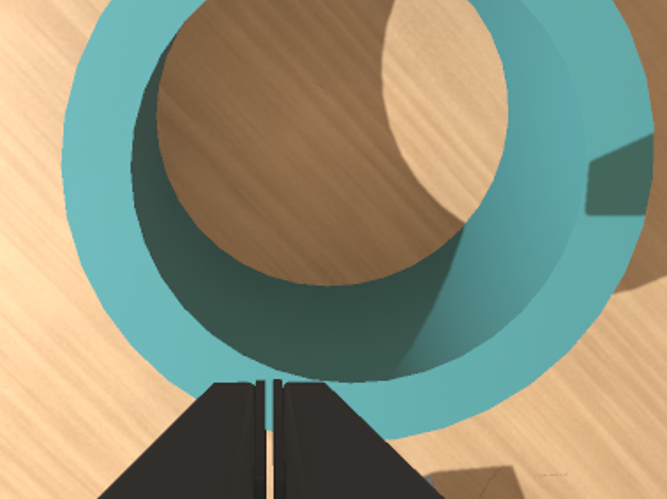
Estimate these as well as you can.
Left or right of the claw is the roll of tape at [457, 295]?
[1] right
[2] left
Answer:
1
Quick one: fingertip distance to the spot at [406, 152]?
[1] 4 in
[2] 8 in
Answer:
1
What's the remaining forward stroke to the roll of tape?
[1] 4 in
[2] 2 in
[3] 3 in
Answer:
3
